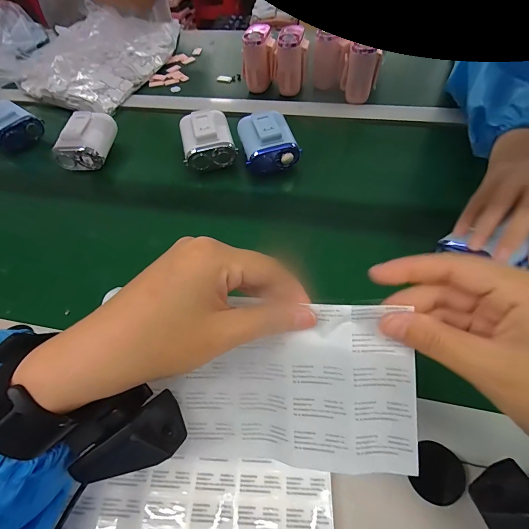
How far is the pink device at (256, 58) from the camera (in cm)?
54.7
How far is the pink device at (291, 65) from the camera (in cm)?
53.5
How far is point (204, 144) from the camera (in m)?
0.423
